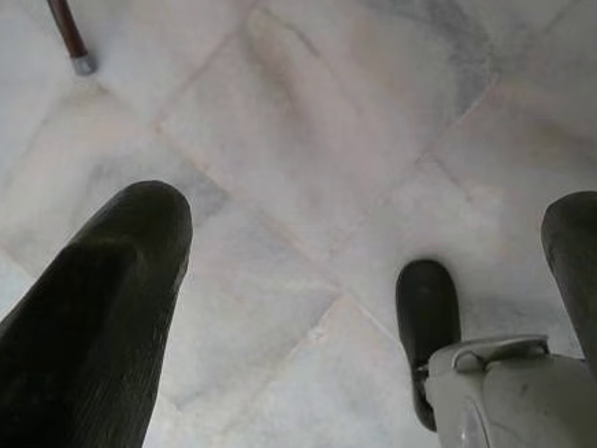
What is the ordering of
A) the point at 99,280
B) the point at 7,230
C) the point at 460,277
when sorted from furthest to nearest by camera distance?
the point at 7,230 → the point at 460,277 → the point at 99,280

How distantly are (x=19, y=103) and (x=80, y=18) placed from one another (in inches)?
5.14

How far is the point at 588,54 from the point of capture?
60.4 centimetres

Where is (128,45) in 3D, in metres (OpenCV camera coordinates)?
(-0.209, -0.219, 0.683)

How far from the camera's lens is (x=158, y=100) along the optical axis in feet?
2.229

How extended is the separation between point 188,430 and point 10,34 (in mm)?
536

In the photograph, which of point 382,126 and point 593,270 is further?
point 382,126

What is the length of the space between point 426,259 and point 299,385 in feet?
0.678

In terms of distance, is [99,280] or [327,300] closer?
[99,280]

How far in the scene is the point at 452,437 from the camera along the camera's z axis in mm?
361

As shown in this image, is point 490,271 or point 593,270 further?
point 490,271

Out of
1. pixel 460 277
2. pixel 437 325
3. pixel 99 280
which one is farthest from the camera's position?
pixel 460 277

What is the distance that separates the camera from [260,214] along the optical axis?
66.3cm

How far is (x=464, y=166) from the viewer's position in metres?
0.626

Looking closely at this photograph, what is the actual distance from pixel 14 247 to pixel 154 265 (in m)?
0.715

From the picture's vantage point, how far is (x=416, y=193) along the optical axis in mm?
635

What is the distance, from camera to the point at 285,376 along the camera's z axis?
2.170 ft

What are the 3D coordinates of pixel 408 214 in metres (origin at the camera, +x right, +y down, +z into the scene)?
(0.127, -0.011, 0.636)

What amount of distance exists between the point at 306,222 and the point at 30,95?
382 millimetres

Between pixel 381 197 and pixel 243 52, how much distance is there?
240 millimetres

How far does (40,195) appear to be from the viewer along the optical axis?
2.319ft

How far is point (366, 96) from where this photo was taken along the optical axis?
641 mm

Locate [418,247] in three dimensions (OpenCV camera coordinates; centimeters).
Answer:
(13.7, 2.6, 63.5)
